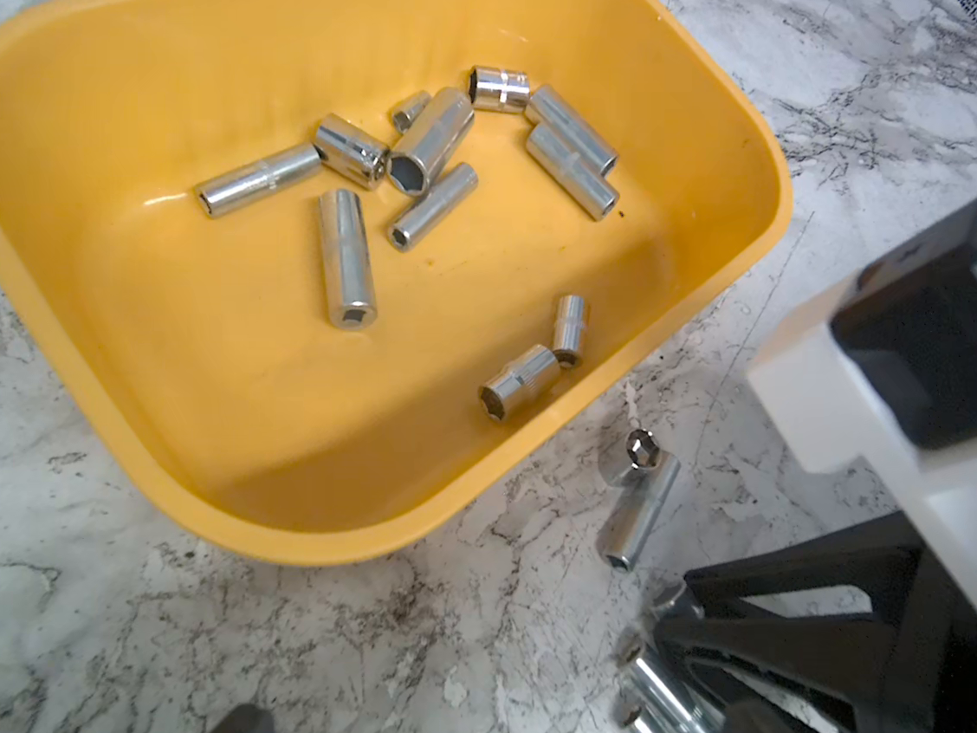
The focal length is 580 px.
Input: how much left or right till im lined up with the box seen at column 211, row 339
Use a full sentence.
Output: The side offset from the fingertips to the box works out to 8.9 cm left.
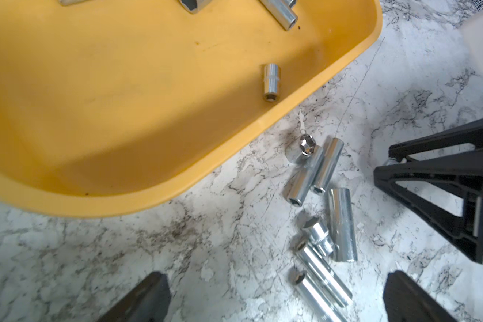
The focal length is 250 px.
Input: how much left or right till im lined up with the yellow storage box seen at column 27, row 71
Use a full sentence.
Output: The side offset from the fingertips to the yellow storage box seen at column 27, row 71 works out to 12.6 cm left.
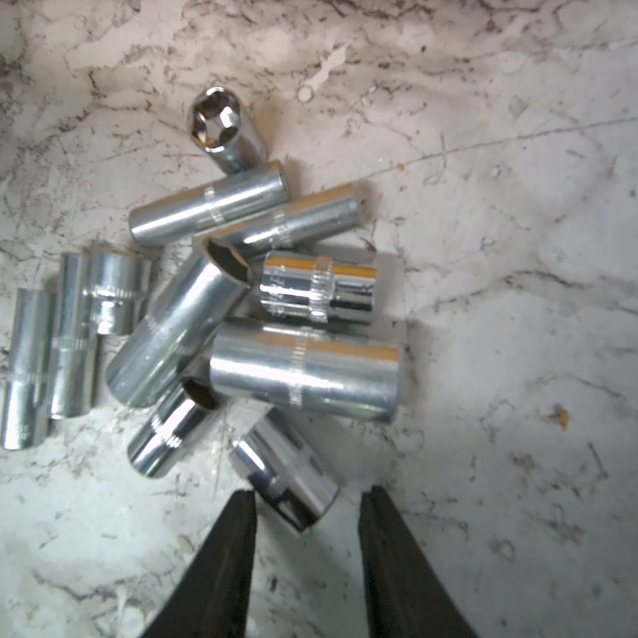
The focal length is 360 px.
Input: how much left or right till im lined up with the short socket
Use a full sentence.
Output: The side offset from the fingertips to the short socket works out to 0.6 cm left.
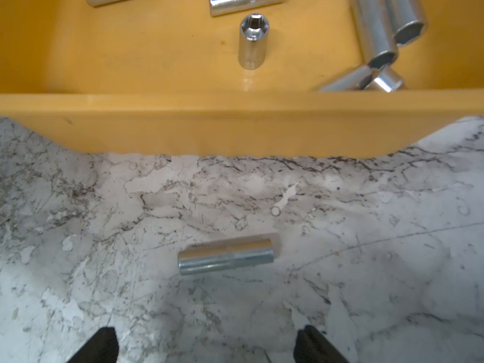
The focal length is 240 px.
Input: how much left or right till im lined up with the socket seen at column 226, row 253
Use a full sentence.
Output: The side offset from the fingertips to the socket seen at column 226, row 253 works out to 0.9 cm right.
